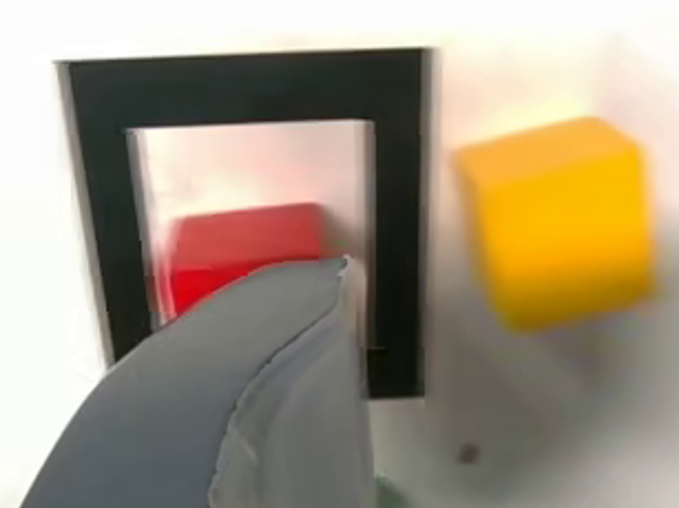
(1) depth from camera for the red cube @ (233, 255)
[A] 0.61 m
[B] 0.36 m
[C] 0.13 m
[D] 0.22 m
Solution: [D] 0.22 m
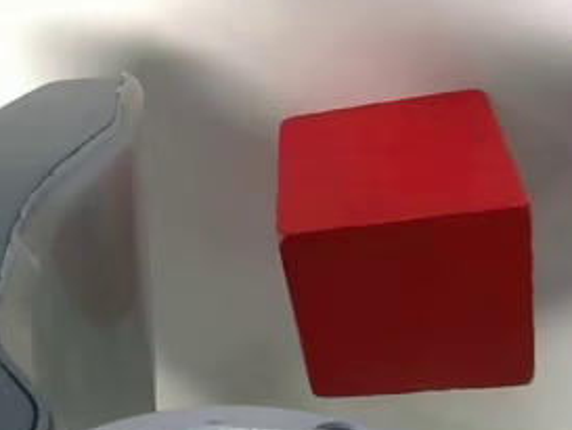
(2) depth from camera for the point at (411, 1)
[A] 0.15 m
[B] 0.10 m
Solution: [A] 0.15 m
